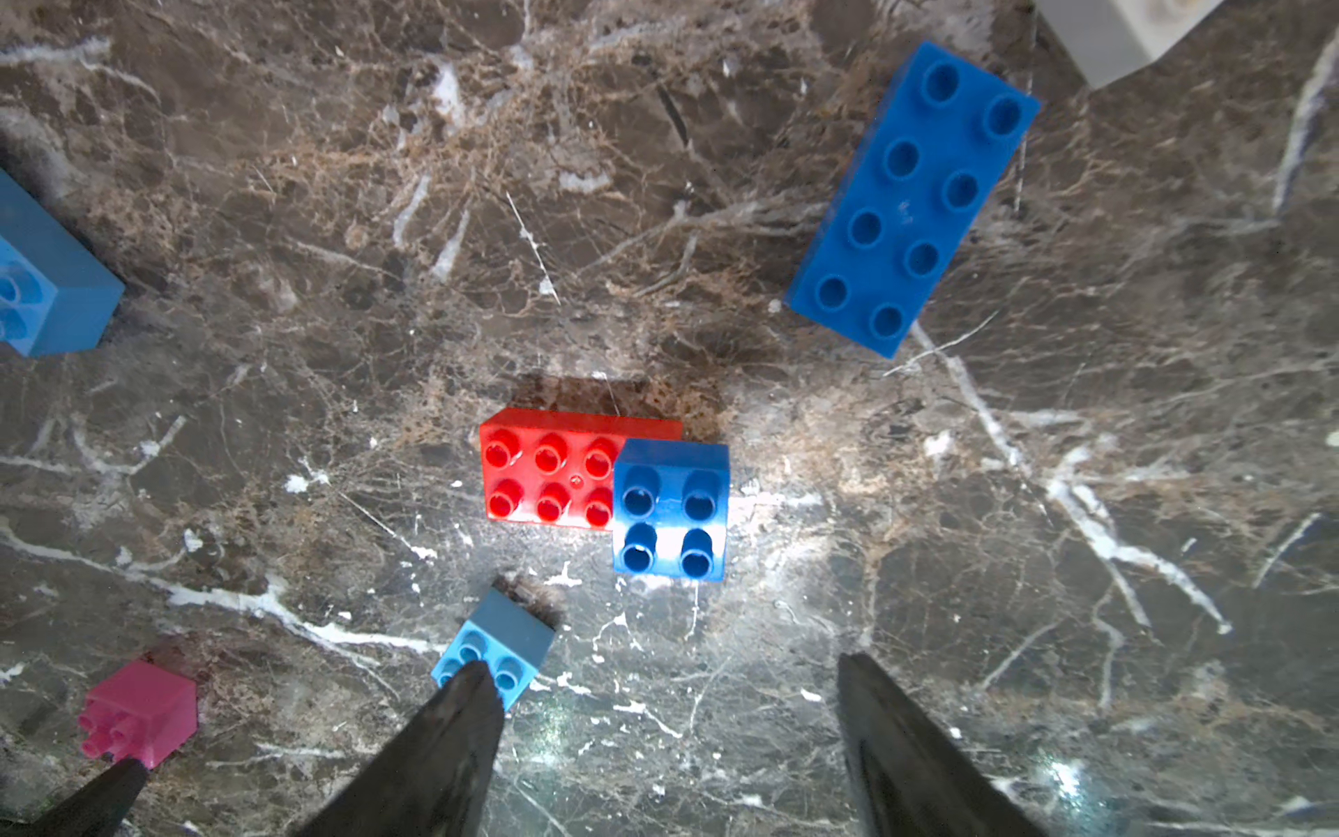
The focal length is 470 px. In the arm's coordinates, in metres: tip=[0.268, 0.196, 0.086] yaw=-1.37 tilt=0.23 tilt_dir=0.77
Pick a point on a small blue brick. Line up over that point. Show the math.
Small blue brick: pixel (946, 132)
Where the gripper would land: (686, 576)
Gap right in the image ~ 0.060 m
Gap up in the image ~ 0.107 m
Image right, in the arm's axes = (cos(yaw), sin(yaw)) = (cos(-1.37), sin(-1.37)) = (0.199, -0.980)
Image up, in the arm's axes = (-sin(yaw), cos(yaw)) = (0.980, 0.199)
Move = gap right * image right + gap up * image up = 0.060 * (0.199, -0.980) + 0.107 * (0.980, 0.199) = (0.117, -0.038) m
New position = tip + move = (0.268, 0.196) + (0.117, -0.038) = (0.385, 0.158) m
Distance to move = sqrt(0.117**2 + (-0.038)**2) = 0.123 m
Lined up already (within 0.02 m)? 0.123 >= 0.02, so no
